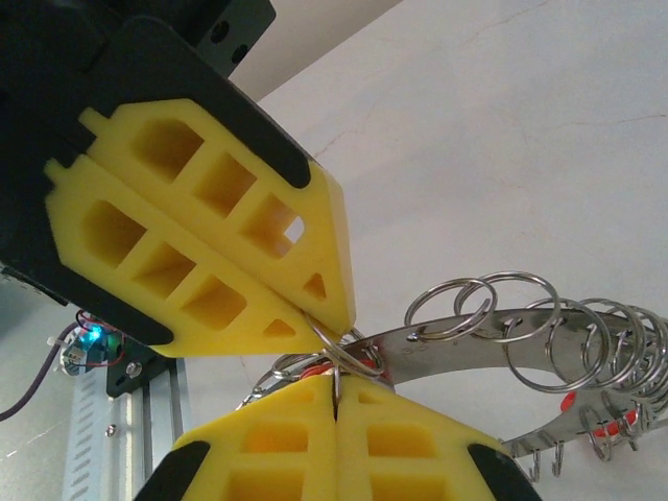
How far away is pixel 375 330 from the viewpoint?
0.286m

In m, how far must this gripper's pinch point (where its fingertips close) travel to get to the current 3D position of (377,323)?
0.198

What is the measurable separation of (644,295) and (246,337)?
9.21 inches

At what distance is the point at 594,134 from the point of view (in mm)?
299

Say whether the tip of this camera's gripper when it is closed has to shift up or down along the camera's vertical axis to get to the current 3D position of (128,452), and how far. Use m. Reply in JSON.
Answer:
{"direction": "down", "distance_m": 0.126}

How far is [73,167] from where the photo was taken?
73 millimetres

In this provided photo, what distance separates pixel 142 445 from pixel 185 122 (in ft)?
1.074

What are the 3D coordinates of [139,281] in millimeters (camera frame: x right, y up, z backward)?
(-38, -6, -80)

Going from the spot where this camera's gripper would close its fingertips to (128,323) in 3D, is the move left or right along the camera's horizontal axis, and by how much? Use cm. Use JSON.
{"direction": "left", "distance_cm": 4.3}

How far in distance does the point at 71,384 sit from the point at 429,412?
0.442 meters

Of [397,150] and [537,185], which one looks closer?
[537,185]

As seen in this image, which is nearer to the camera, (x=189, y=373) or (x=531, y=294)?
(x=531, y=294)

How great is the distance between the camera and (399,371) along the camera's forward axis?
0.375 ft

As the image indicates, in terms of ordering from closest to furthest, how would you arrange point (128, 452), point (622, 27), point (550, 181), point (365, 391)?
point (365, 391) < point (550, 181) < point (128, 452) < point (622, 27)

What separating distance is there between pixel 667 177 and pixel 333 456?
11.72 inches

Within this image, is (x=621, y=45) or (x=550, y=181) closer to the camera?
(x=550, y=181)

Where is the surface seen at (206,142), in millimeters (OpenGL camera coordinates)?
(-23, 19, -74)

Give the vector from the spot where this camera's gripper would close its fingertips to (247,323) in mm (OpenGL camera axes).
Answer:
(-19, 18, 7)

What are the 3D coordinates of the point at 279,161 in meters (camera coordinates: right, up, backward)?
(-0.010, 0.017, -0.076)

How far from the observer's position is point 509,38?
41.0 centimetres

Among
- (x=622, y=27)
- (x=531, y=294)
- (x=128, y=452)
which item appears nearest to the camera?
(x=531, y=294)

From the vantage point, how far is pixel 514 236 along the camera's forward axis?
280mm

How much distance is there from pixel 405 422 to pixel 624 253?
236mm

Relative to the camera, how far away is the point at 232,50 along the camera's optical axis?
12.0 cm

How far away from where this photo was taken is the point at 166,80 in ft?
0.227

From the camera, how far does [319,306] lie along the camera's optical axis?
88mm

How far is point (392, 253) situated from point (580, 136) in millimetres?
164
